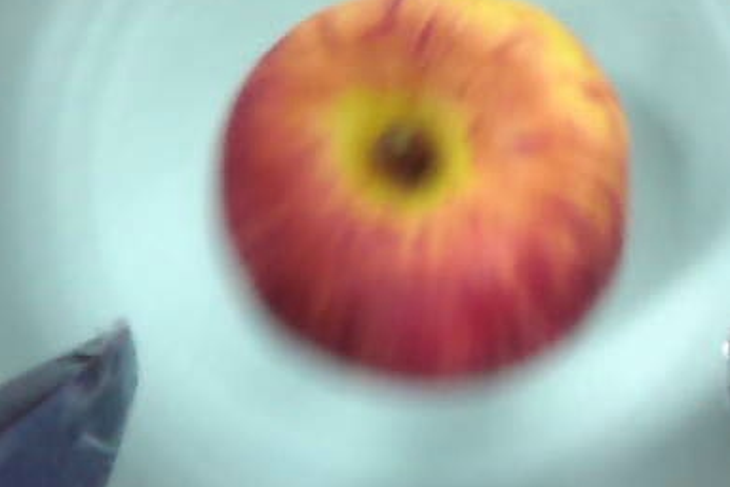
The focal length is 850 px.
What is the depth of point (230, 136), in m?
0.131
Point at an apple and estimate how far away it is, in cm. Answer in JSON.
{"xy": [424, 160], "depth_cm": 12.2}
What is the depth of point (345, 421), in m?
0.186
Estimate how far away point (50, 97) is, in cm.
20.0
